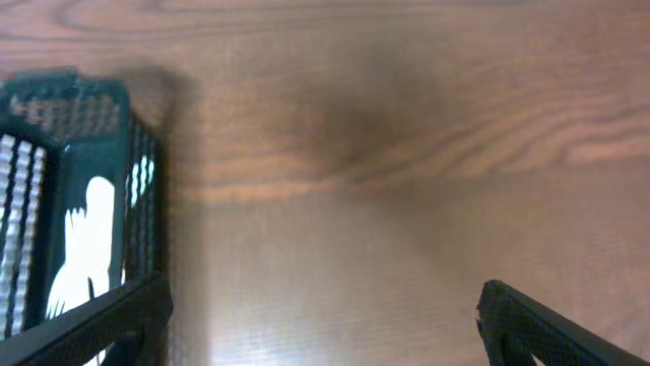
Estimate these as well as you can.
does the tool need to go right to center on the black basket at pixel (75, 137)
No.
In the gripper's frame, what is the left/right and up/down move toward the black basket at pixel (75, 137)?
Left: 9.6 inches; down: 0.9 inches.
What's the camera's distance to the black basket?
Approximately 12.6 inches.
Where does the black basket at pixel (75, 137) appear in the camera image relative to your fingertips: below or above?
Above.
